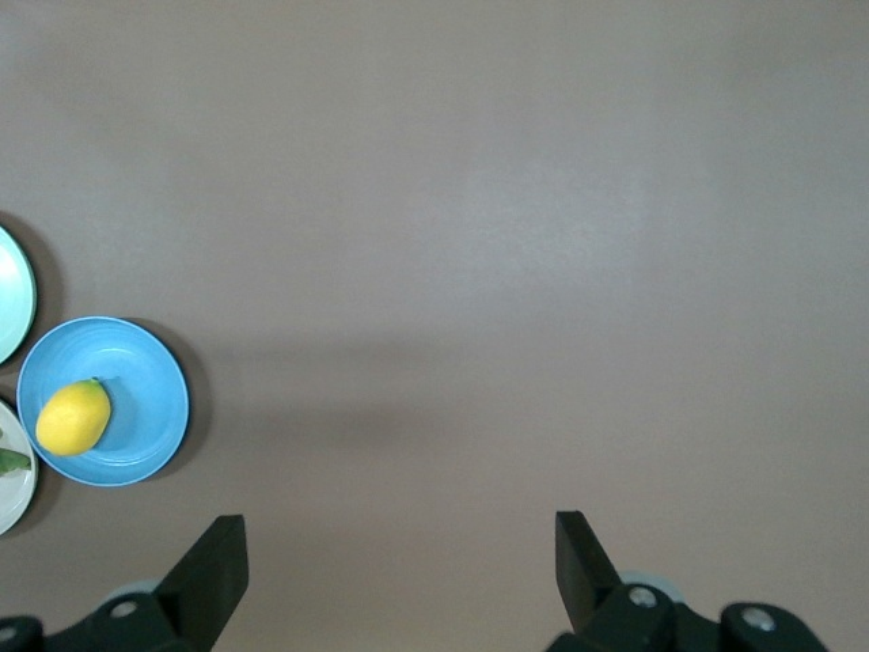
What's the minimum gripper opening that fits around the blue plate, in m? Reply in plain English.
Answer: It measures about 0.195m.
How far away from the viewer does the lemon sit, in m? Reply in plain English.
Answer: The camera is 0.554m from the lemon.
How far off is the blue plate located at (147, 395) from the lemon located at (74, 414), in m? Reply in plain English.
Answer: It comes to 0.074m.
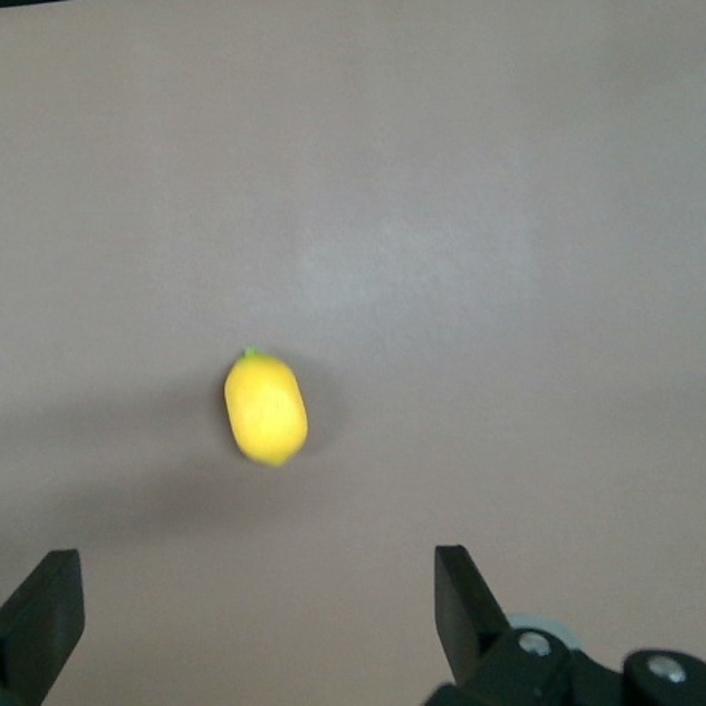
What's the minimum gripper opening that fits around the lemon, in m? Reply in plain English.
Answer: It measures about 0.057m.
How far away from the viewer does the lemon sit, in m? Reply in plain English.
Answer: The camera is 0.436m from the lemon.
